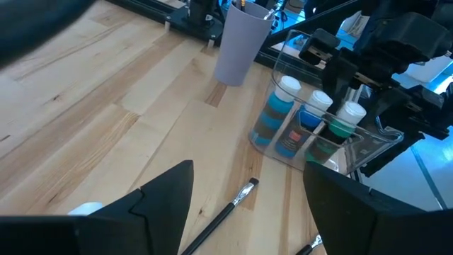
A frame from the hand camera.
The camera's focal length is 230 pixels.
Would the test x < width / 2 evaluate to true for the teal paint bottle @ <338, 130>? no
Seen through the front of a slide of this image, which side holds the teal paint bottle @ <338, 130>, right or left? right
